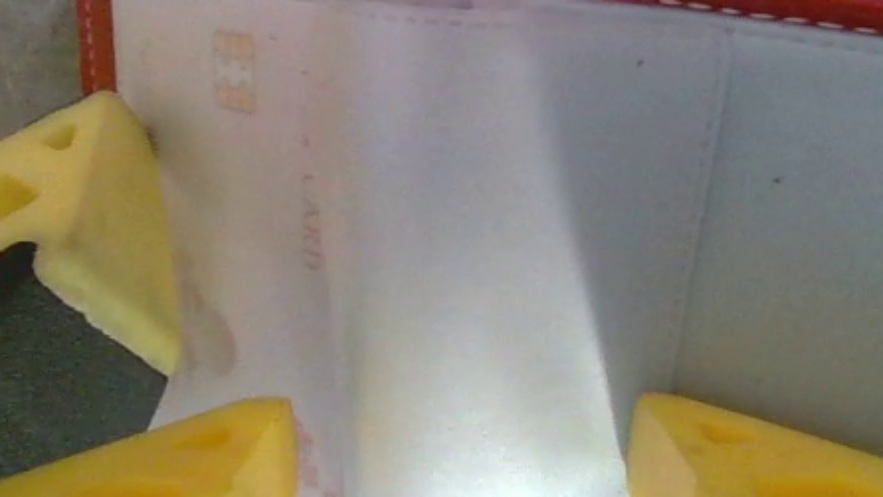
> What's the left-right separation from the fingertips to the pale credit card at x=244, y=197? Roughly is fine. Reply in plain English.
The horizontal offset in the image from the tool tip to the pale credit card at x=244, y=197 is 33 millimetres left.
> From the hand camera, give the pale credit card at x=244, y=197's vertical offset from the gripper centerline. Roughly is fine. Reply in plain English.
To line the gripper up with the pale credit card at x=244, y=197 in its own frame, it must move 14 millimetres up.
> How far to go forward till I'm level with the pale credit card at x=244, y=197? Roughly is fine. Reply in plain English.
Moving straight along its axis, the tool tip reaches the level of the pale credit card at x=244, y=197 after 33 millimetres.
